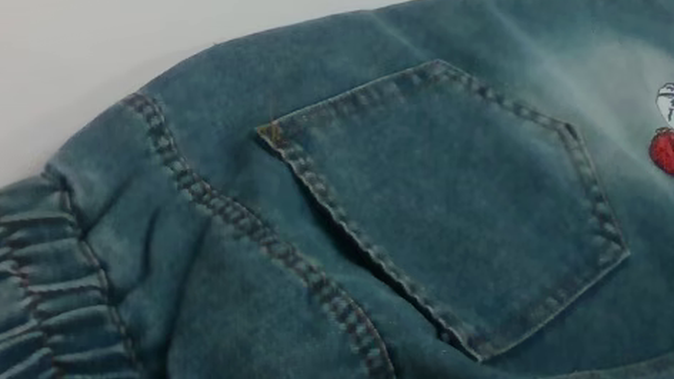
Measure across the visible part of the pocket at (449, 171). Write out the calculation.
Real size ≈ 13.4 cm
Edges: (375, 81), (562, 308)
Apparent size = √((562 - 375)² + (308 - 81)²) = 294 px
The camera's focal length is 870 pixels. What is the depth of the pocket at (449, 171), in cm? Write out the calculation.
Depth = focal length × real size / apparent size = 870 × 13.4 / 294 = 39.7 cm
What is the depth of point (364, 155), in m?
0.38
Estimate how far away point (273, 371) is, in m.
0.28
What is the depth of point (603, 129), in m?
0.44
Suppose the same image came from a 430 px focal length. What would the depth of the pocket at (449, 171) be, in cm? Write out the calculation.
Depth = focal length × real size / apparent size = 430 × 13.4 / 294 = 19.6 cm
